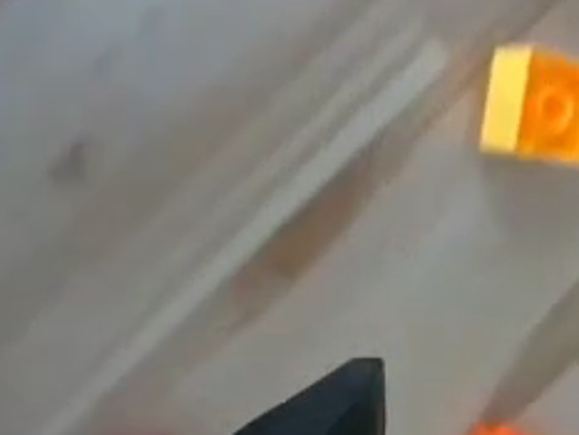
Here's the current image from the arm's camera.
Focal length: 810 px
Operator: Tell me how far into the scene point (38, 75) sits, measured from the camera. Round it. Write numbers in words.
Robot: Twenty-two centimetres.
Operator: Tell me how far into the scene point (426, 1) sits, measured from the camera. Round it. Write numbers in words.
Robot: Twenty-five centimetres.
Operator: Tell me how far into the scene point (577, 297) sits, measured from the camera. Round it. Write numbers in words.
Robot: Twenty-nine centimetres.
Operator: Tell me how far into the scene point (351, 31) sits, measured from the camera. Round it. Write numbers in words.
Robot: Twenty-five centimetres.
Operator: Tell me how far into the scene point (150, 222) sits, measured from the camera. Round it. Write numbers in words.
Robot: Twenty-four centimetres.
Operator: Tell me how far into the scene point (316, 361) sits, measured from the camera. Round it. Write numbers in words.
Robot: Twenty-six centimetres.
